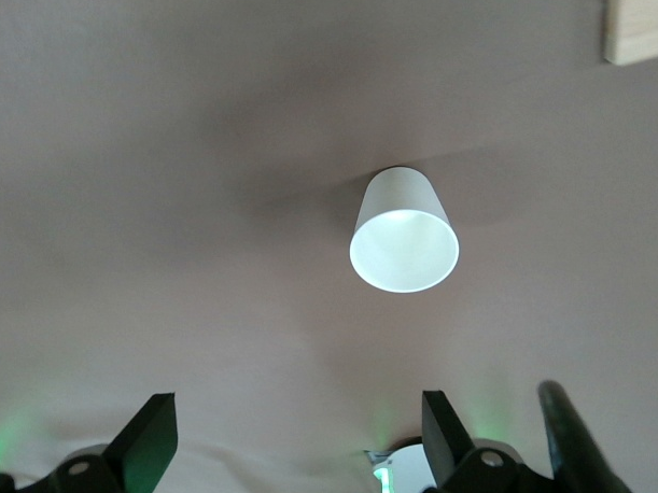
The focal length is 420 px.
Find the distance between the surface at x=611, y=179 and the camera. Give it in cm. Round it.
The depth is 33 cm.
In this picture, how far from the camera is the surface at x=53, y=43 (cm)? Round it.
The camera is 30 cm from the surface at x=53, y=43.
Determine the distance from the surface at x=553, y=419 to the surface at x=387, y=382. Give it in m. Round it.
My estimate is 0.43 m.
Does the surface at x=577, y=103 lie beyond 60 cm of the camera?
no
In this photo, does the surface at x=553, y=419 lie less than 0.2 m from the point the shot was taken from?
yes
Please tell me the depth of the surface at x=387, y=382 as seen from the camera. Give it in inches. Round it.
That's 21 in.
